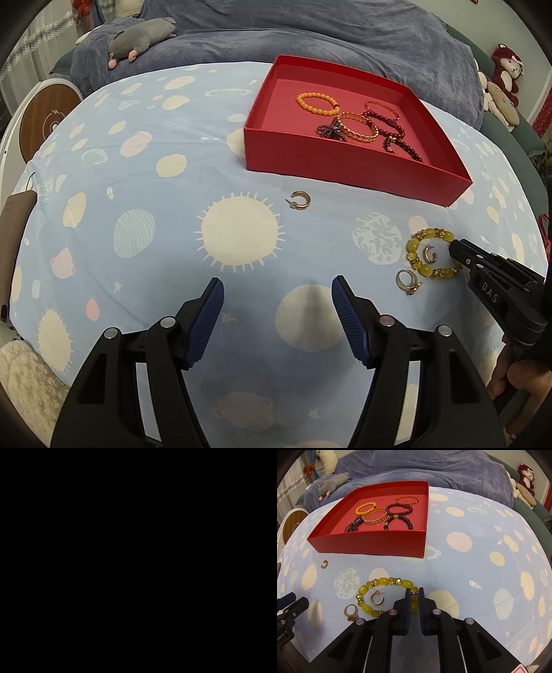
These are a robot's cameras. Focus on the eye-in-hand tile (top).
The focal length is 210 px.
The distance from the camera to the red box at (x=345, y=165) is 17 centimetres.
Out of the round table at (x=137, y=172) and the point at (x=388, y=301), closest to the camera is the point at (x=388, y=301).
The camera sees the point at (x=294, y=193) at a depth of 18 centimetres.
